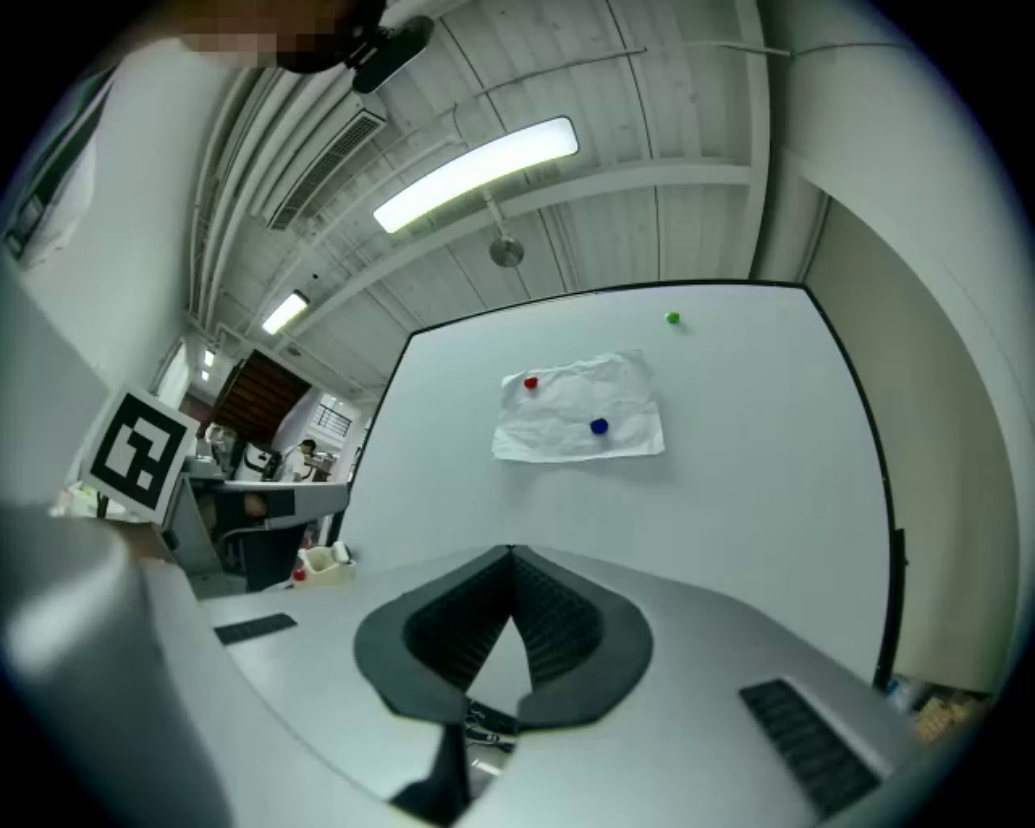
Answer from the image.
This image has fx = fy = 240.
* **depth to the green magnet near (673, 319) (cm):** 45.3
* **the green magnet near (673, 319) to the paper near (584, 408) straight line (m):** 0.288
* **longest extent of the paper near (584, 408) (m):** 0.304
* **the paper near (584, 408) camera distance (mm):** 446
